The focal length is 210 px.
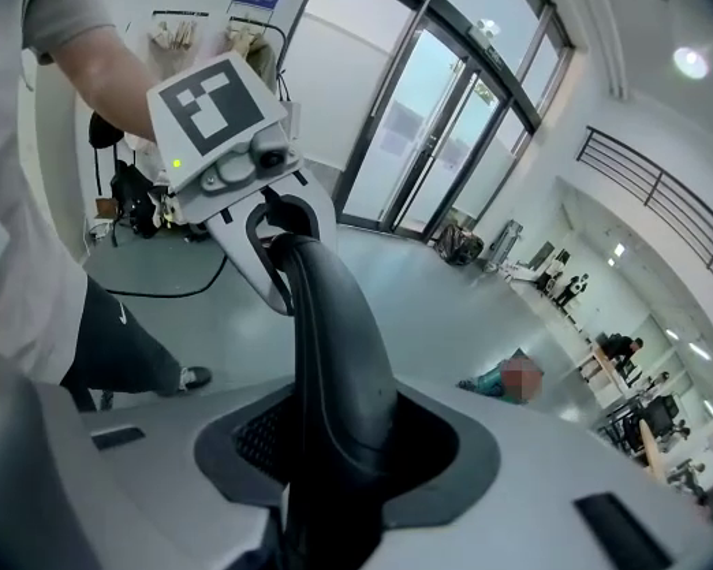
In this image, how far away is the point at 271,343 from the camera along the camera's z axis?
42.83 inches

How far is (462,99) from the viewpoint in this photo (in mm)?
1744

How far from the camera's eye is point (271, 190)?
152 millimetres

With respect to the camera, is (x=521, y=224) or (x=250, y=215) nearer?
(x=250, y=215)

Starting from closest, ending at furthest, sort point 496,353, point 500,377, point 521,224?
point 500,377 < point 496,353 < point 521,224

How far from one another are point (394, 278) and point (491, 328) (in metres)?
1.352

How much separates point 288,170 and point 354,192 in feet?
7.855

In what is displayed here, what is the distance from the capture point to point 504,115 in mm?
1988

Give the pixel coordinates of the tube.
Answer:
[333, 346]

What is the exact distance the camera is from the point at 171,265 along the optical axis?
111.4 centimetres

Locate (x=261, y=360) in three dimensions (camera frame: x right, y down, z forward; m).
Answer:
(-0.496, 0.400, 0.999)

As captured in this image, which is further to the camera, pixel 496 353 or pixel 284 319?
pixel 496 353

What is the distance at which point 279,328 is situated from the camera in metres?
1.178

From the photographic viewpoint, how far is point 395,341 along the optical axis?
4.871ft

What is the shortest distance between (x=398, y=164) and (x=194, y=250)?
2285 millimetres

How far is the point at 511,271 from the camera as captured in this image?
441.2 centimetres

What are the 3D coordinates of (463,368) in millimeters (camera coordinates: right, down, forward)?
(881, 687, 1547)

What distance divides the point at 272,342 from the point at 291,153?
3.703 feet
